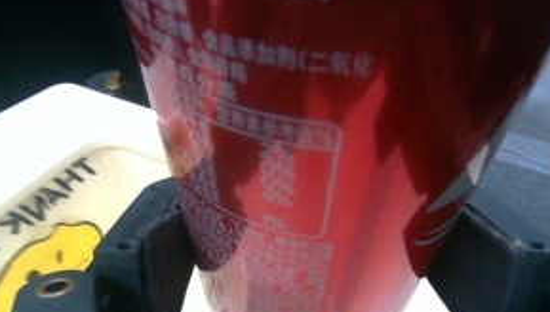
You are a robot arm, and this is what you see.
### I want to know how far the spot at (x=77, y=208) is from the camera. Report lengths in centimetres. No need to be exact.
Maybe 26 cm.

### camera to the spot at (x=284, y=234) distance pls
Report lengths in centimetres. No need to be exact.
Approximately 6 cm.

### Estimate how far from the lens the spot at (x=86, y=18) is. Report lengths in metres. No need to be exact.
It's roughly 1.42 m from the lens.

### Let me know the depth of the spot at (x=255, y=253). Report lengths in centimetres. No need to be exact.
7 cm.

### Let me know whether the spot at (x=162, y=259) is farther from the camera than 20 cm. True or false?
false

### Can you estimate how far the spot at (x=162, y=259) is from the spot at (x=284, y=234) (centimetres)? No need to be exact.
Close to 3 cm.

